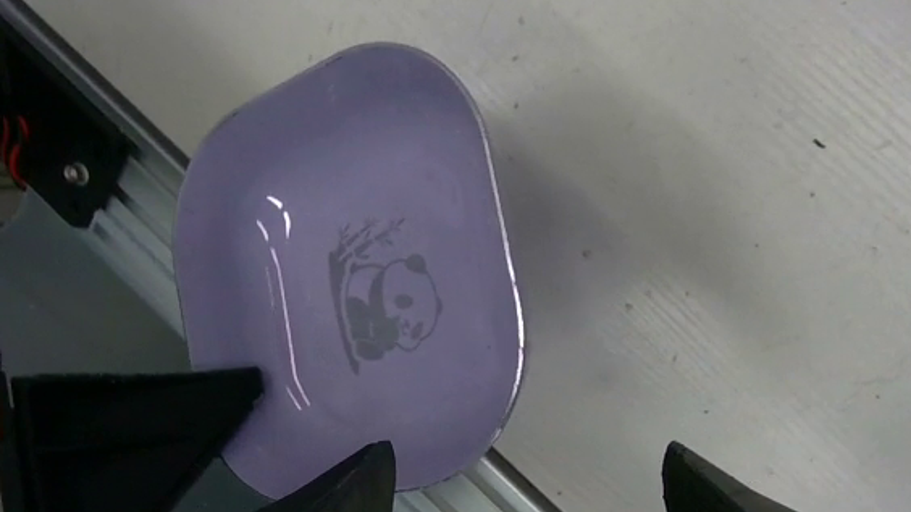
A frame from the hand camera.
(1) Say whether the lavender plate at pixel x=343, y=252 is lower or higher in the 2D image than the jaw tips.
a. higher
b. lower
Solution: a
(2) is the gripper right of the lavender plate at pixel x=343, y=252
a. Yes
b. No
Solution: a
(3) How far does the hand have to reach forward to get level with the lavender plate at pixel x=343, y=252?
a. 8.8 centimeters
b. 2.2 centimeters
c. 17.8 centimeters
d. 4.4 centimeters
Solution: a
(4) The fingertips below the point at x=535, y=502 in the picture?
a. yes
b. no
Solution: b
